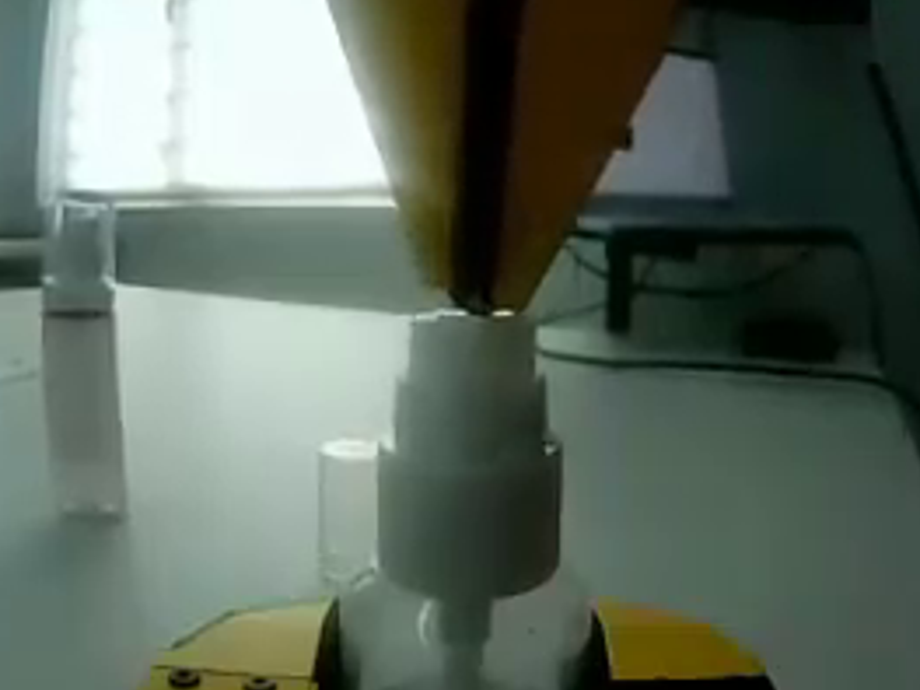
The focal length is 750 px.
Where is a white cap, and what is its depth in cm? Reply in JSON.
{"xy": [466, 464], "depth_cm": 8.2}
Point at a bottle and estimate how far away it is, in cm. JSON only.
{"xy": [466, 628], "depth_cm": 8.2}
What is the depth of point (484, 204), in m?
0.091
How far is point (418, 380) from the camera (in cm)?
8.6
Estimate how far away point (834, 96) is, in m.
0.972
